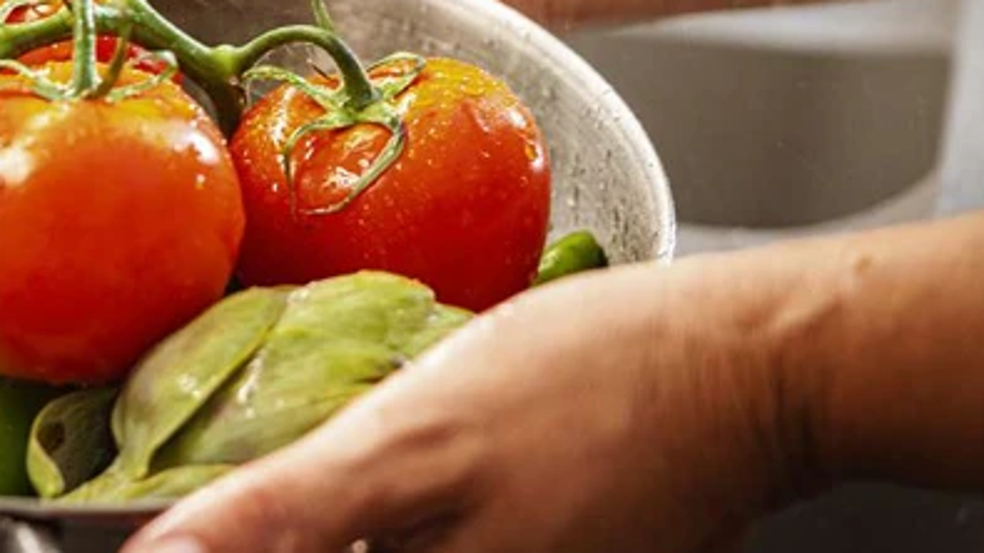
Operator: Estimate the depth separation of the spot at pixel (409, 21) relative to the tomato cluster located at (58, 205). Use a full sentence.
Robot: Measured from the camera, the spot at pixel (409, 21) sits behind the tomato cluster located at (58, 205) by 4.6 inches.
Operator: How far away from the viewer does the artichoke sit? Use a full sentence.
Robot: The distance between the camera and the artichoke comes out to 25.6 inches.
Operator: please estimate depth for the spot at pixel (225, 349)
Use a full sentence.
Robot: From the viewpoint of this photo, the spot at pixel (225, 349) is 25.7 inches away.
